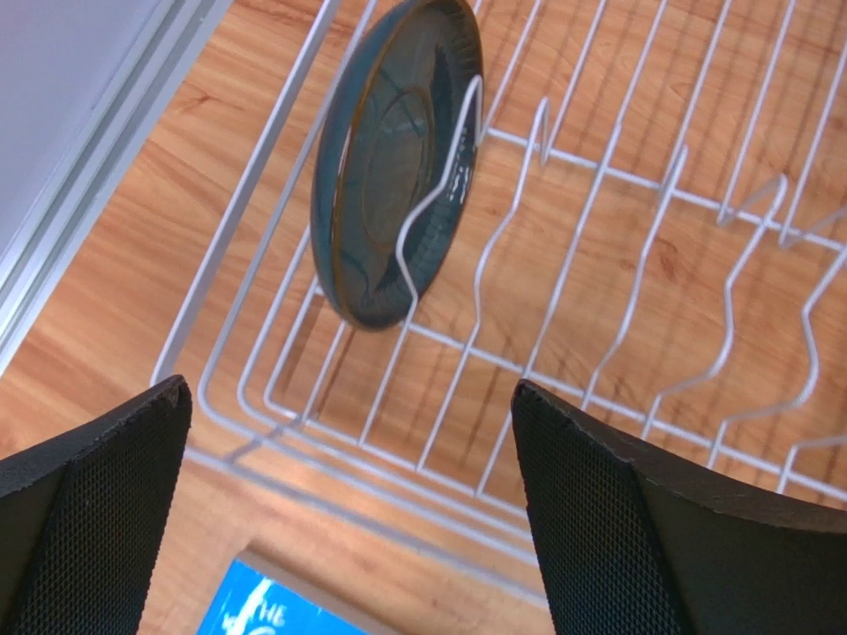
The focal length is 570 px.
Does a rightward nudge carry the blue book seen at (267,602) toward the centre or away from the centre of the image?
toward the centre
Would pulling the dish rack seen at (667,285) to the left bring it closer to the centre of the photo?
yes
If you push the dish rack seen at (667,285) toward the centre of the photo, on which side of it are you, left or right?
right
